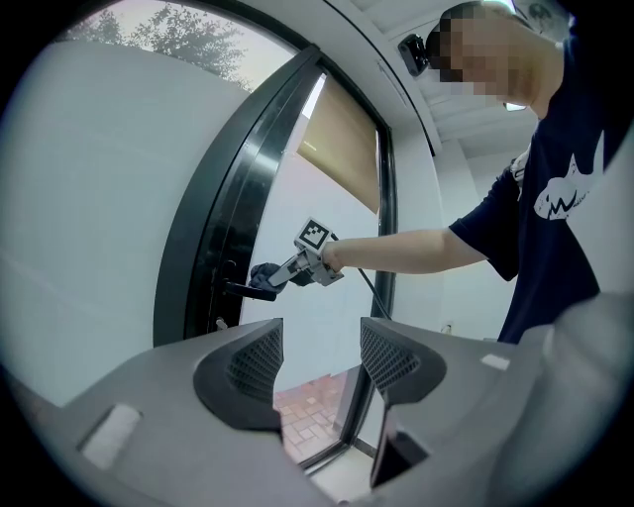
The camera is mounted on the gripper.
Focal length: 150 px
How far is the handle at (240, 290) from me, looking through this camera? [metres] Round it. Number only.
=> 0.28
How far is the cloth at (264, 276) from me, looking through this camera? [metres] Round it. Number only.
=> 0.34
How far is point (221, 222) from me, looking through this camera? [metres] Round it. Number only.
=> 0.28
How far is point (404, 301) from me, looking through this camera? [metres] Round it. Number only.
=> 0.71
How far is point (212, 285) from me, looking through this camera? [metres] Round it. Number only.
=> 0.27
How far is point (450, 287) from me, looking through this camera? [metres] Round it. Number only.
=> 0.79
